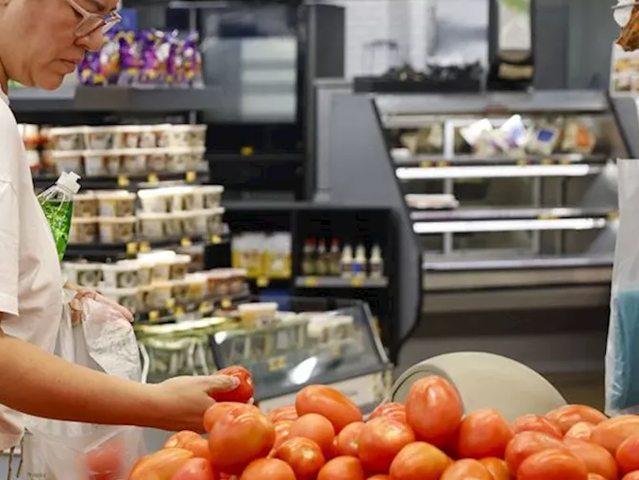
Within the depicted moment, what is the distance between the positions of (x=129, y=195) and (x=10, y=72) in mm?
3999

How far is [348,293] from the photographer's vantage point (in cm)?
890

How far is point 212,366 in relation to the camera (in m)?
5.34

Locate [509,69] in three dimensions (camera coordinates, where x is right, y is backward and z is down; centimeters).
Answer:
(124, -935, -112)

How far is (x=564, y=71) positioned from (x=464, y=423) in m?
9.41

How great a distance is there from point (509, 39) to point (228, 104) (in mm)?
2298

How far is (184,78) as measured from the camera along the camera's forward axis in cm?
677

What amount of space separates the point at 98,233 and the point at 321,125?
3607 millimetres

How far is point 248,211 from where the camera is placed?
8965 millimetres

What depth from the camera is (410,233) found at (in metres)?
8.62

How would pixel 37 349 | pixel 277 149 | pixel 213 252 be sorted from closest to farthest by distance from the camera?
1. pixel 37 349
2. pixel 213 252
3. pixel 277 149

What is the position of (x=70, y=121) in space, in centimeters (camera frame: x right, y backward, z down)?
(-119, -682, -57)

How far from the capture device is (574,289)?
911 centimetres

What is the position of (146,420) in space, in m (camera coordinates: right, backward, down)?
(-0.26, -2.14, 0.27)

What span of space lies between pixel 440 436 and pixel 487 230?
7171 millimetres

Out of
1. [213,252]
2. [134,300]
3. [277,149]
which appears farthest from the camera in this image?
[277,149]

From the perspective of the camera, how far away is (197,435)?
2.23 m

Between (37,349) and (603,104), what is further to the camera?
(603,104)

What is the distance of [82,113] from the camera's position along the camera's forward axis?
22.2ft

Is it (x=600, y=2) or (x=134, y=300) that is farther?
(x=600, y=2)

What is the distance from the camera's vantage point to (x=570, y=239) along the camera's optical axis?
9231 millimetres

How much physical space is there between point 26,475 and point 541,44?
893cm

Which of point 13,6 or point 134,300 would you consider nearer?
point 13,6
